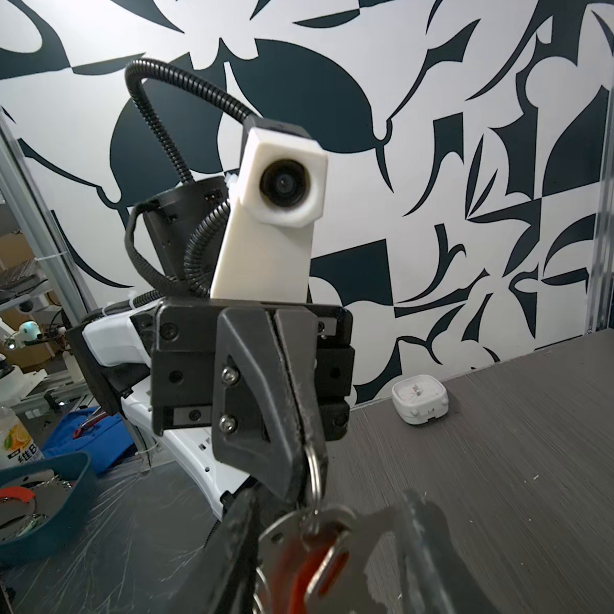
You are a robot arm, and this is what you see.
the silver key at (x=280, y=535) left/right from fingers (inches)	left: 0.5
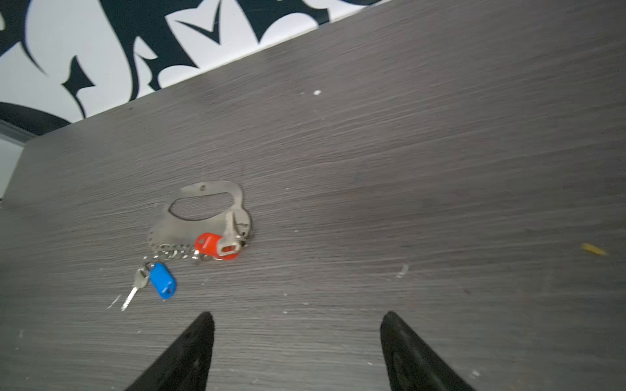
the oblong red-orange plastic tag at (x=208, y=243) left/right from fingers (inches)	left: 3.7
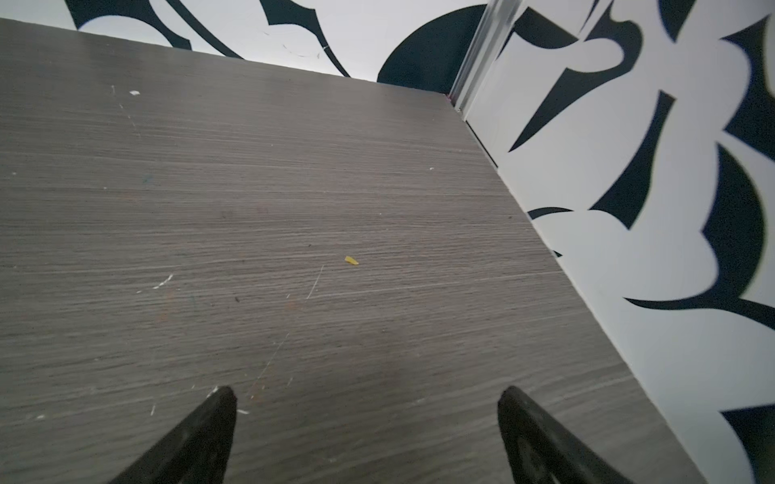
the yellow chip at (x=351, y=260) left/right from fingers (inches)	left: 0.5
